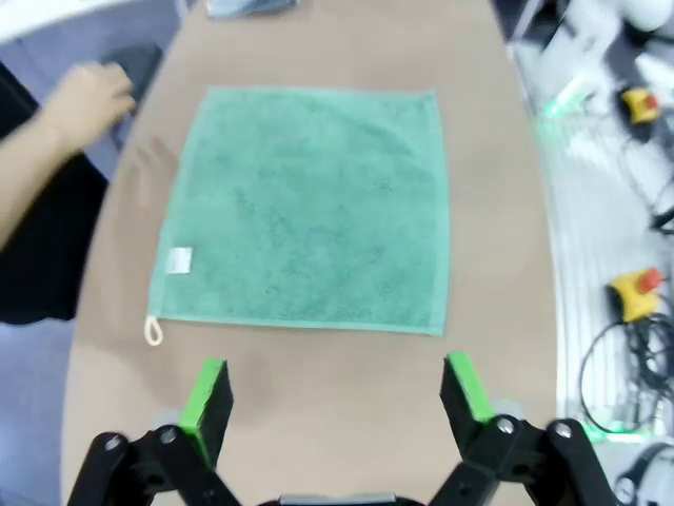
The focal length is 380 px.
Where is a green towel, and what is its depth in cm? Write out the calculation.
Location: (311, 206)
Endpoints: (168, 204), (448, 215)
Apparent span = sqrt((448 - 168)^2 + (215 - 204)^2) = 280 px
True span ≈ 35.2 cm
Distance from the camera = focal length * true span / apparent span = 380 * 35.2 / 280 = 47.8 cm
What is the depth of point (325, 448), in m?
0.368
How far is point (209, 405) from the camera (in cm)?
11.0
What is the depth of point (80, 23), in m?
1.914
